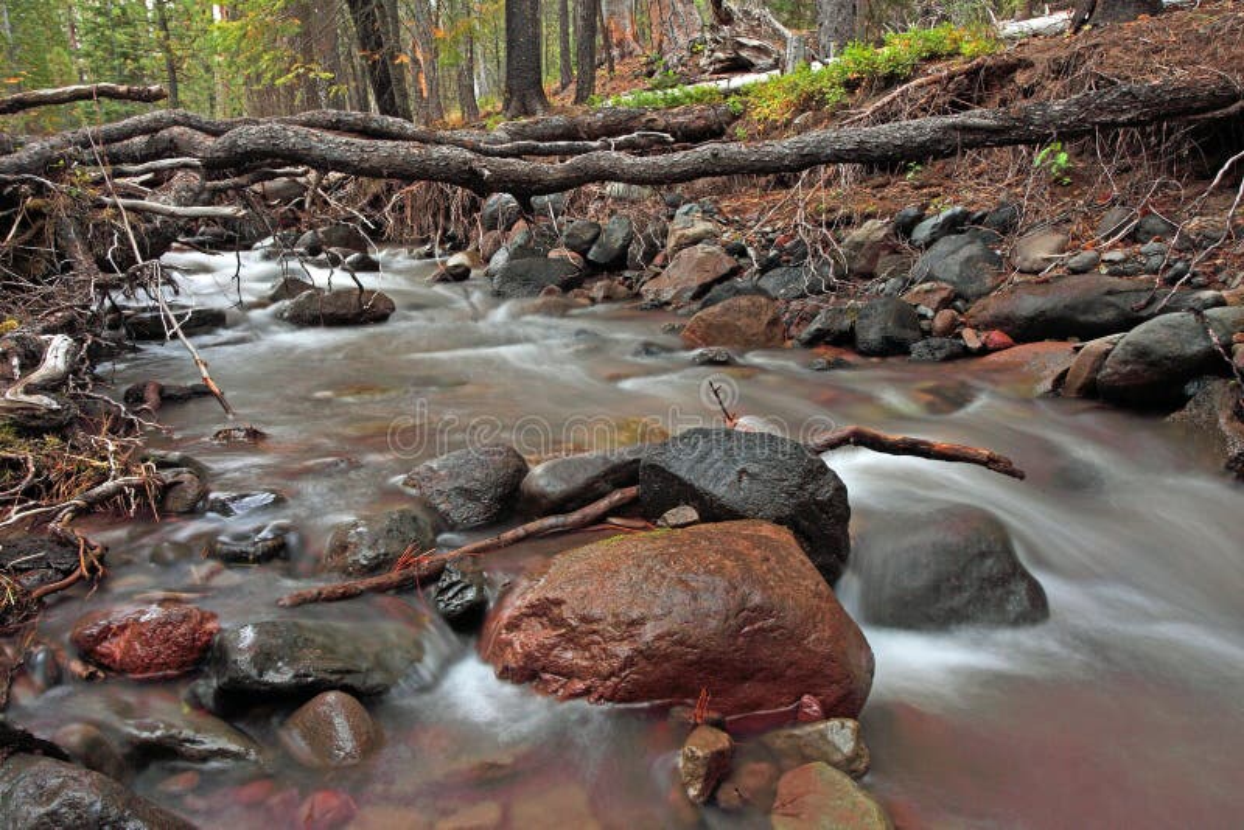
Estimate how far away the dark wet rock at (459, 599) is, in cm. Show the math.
Edge pixels: (459, 558), (459, 632)
Actual size ≈ 31.1 cm
Size in the image = 632 − 558 = 74 px
Focal length ≈ 750 px
Depth = focal length × actual size ÷ size in the image = 750 × 31.1 ÷ 74 = 315.2 cm
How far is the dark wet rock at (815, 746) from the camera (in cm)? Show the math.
Edge pixels: (760, 739), (870, 761)
Actual size ≈ 37.1 cm
Size in the image = √((870 − 760)² + (761 − 739)²) = 112 px
Depth = focal length × actual size ÷ size in the image = 750 × 37.1 ÷ 112 = 248.4 cm
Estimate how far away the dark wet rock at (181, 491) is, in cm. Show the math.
Edge pixels: (162, 492), (208, 492)
Actual size ≈ 22.8 cm
Size in the image = 208 − 162 = 46 px
Depth = focal length × actual size ÷ size in the image = 750 × 22.8 ÷ 46 = 371.7 cm
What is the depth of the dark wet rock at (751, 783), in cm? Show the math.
Edge pixels: (716, 792), (775, 792)
Actual size ≈ 18.7 cm
Size in the image = 775 − 716 = 59 px
Depth = focal length × actual size ÷ size in the image = 750 × 18.7 ÷ 59 = 237.7 cm
